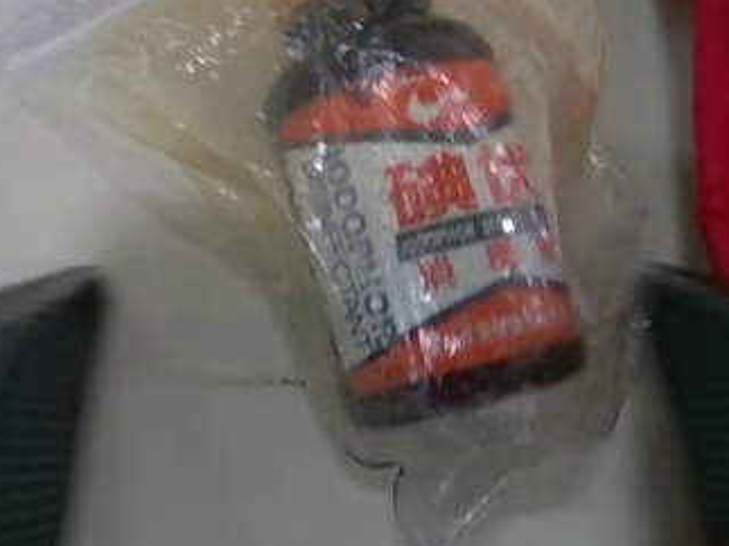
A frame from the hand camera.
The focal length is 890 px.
Is point (594,330) more than 4 centimetres from where the picture was taken?
A: No B: Yes
B
Are the camera and the small brown bottle at pixel (420,251) separated by more than 4.3 centimetres?
A: No B: Yes
B
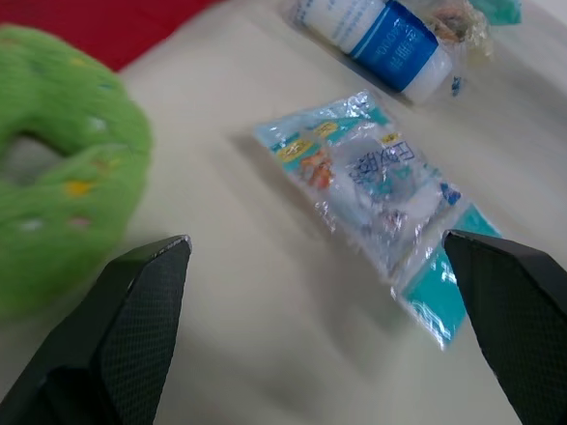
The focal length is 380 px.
Is point (476,272) more than 5 centimetres from where the picture was taken?
A: Yes B: No
A
Are the camera and point (217,363) separated by more than 20 centimetres?
A: Yes B: No
B
